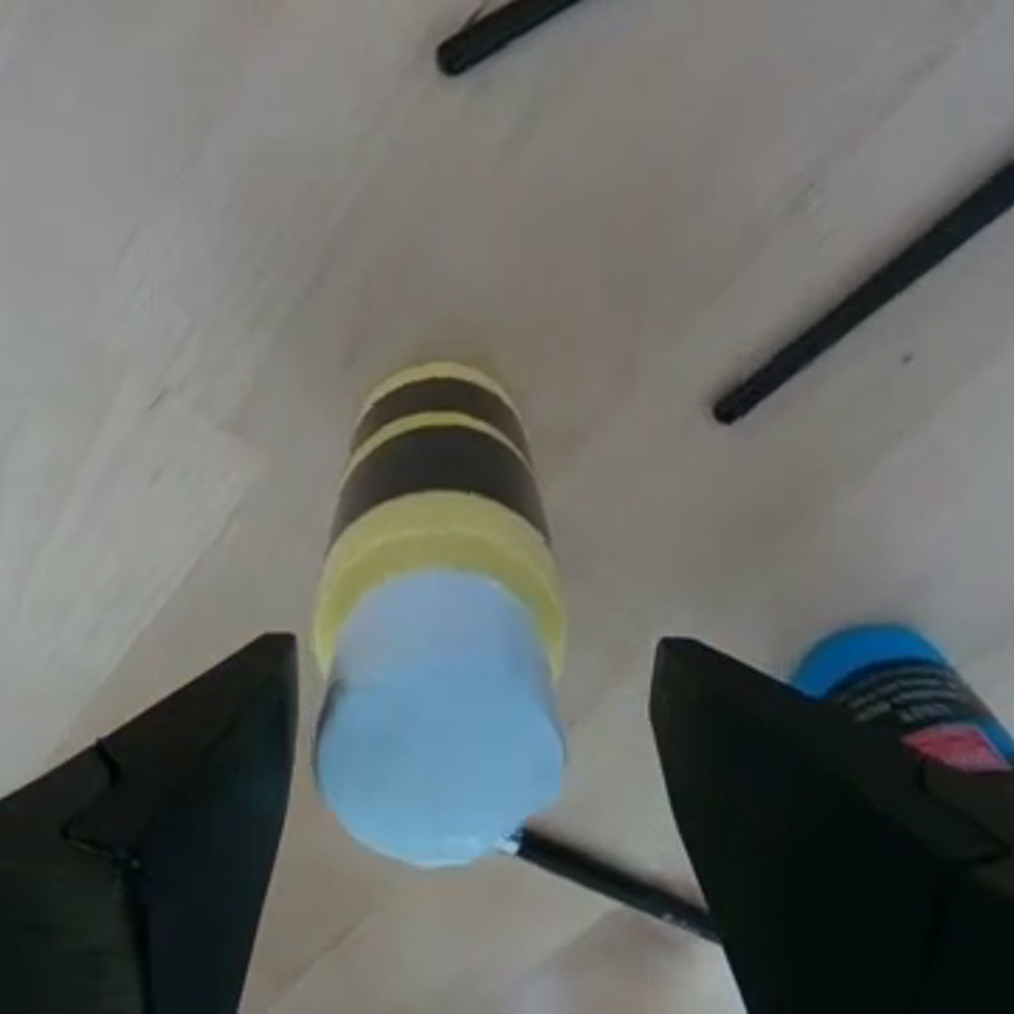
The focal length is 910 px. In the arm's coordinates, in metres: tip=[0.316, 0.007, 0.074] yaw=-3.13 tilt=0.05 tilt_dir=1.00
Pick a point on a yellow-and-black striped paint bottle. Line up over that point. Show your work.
Yellow-and-black striped paint bottle: at (437, 604)
Going straight down, the gripper lands at: (473, 675)
Error right in the picture ≈ -0.005 m
Error up in the picture ≈ 0.011 m
Picture right, in the arm's axes = (cos(yaw), sin(yaw)) = (cos(-3.13), sin(-3.13)) = (-1.000, -0.012)
Picture up, in the arm's axes = (-sin(yaw), cos(yaw)) = (0.012, -1.000)
Move = error right × picture right + error up × picture up = -0.005 × (-1.000, -0.012) + 0.011 × (0.012, -1.000) = (0.005, -0.011) m
New position = tip + move = (0.316, 0.007) + (0.005, -0.011) = (0.321, -0.004) m
Length of the move = √(0.005² + (-0.011)²) = 0.012 m
Lined up to begin with (within 0.02 m)? 0.012 < 0.02, so yes
